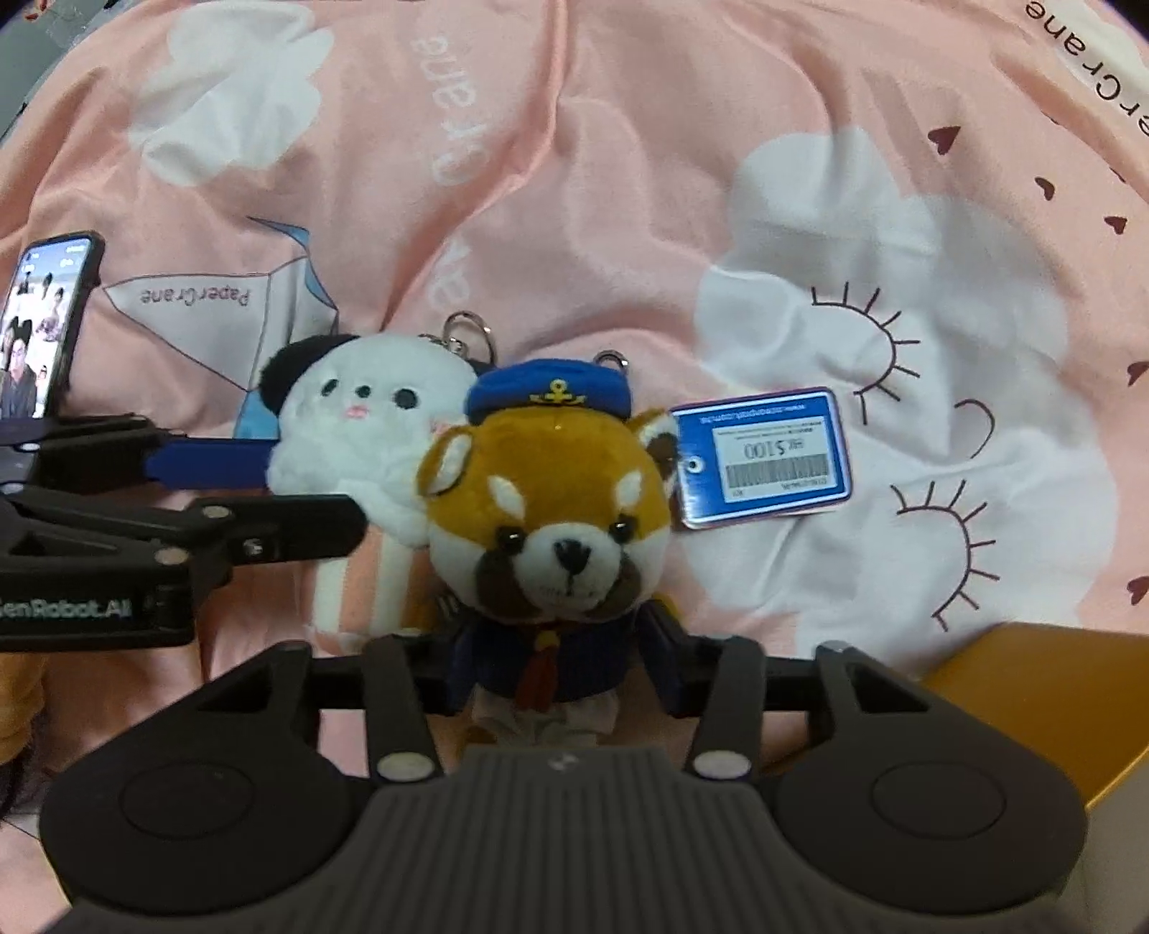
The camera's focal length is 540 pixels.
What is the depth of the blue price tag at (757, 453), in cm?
18.1
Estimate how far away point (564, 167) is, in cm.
18.5
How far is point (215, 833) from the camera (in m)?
0.040
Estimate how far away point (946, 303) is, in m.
0.146
